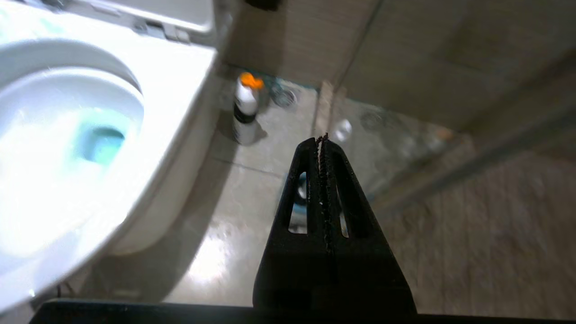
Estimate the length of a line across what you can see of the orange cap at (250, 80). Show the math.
Real span: about 5.9 cm
Edge pixels: (239, 76), (262, 85)
Span in pixels = sqrt((262 - 239)^2 + (85 - 76)^2) = 25 px
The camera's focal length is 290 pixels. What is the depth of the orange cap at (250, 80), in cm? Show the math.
Distance from the camera = focal length * real span / span in pixels = 290 * 5.9 / 25 = 68.4 cm
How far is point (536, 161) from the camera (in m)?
1.093
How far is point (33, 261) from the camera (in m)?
0.345
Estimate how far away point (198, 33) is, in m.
0.496
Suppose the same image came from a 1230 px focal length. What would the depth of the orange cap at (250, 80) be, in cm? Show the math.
Distance from the camera = focal length * real span / span in pixels = 1230 * 5.9 / 25 = 290.3 cm
